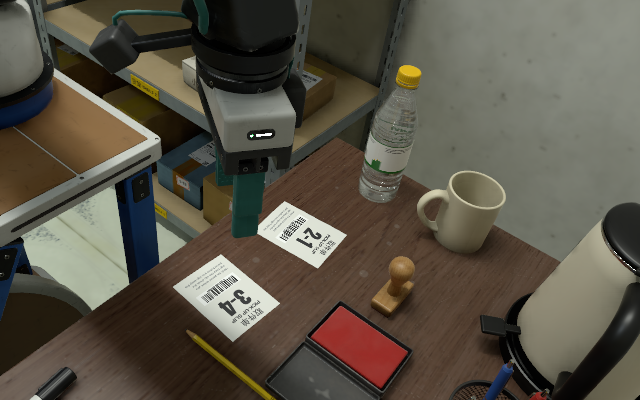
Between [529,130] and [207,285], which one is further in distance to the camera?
[529,130]

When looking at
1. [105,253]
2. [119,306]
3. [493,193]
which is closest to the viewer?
[119,306]

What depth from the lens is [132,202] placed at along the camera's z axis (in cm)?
75.9

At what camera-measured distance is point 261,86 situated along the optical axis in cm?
36.6

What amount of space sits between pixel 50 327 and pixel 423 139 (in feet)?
3.491

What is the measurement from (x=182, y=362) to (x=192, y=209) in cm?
109.2

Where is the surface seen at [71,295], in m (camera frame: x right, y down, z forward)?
(-0.369, 0.142, 0.821)

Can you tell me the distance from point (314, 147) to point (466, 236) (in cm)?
62.7

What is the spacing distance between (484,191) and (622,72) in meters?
0.586

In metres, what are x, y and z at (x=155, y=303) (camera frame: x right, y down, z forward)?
(-0.199, 0.125, 0.671)

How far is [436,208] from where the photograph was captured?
87.2cm

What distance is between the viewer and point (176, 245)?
169.4cm

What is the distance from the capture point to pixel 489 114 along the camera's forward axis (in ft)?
4.555

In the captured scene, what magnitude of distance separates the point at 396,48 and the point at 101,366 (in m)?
1.099

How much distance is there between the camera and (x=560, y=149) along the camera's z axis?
1321 mm

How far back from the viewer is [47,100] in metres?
0.755

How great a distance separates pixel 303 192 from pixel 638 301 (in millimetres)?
485

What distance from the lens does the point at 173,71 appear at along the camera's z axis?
143.9 centimetres

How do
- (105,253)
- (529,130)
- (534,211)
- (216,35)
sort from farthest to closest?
(105,253), (534,211), (529,130), (216,35)

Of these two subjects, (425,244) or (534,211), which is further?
(534,211)

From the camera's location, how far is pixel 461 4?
129.4 cm

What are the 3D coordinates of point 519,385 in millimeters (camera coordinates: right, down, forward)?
(236, 219, 654)

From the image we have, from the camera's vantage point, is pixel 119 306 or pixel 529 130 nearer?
pixel 119 306
